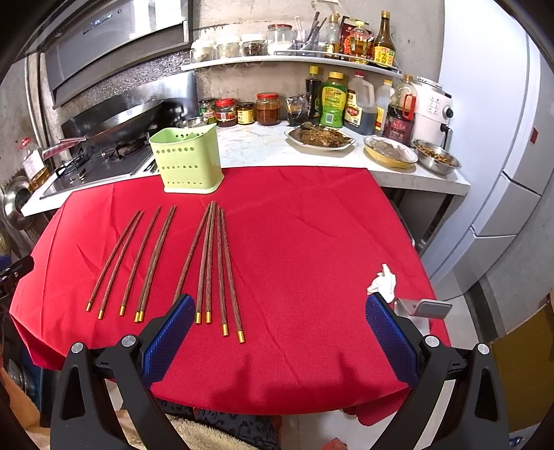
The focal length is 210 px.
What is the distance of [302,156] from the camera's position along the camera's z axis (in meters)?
0.564

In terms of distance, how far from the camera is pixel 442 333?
224 mm

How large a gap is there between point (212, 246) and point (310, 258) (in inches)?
6.23

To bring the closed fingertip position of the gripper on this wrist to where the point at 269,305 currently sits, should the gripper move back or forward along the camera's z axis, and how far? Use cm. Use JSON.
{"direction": "forward", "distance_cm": 14.3}

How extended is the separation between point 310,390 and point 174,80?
104.4 centimetres

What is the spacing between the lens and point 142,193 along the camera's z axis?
1.461 ft

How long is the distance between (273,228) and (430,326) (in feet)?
1.001

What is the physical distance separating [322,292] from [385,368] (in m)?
0.140

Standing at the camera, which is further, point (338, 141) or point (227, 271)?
point (338, 141)

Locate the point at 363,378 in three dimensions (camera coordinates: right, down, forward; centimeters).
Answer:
(10.1, 17.1, 20.3)

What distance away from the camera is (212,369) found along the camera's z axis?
0.691 feet

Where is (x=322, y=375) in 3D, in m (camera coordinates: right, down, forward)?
(0.051, 0.162, 0.208)

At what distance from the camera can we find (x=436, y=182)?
1.797ft

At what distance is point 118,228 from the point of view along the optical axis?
14.34 inches

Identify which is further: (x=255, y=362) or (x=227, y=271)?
(x=227, y=271)

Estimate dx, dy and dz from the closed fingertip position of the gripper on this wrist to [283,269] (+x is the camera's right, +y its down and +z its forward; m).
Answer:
(0.004, 0.011, 0.183)

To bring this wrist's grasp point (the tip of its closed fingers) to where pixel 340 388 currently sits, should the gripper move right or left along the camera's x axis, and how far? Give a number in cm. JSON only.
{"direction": "right", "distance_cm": 7.0}

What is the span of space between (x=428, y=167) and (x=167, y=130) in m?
0.775

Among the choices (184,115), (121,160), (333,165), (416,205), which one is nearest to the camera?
(333,165)

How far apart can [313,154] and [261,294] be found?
0.445m

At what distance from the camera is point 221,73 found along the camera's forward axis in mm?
640

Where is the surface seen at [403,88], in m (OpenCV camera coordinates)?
(0.426, -0.511, 0.511)

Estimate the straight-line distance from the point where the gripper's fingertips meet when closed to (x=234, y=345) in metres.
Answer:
0.153

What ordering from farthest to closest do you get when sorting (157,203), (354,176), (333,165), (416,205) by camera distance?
(416,205)
(333,165)
(354,176)
(157,203)

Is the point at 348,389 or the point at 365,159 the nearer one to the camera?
the point at 348,389

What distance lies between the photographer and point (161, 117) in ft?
2.438

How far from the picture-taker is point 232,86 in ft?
2.256
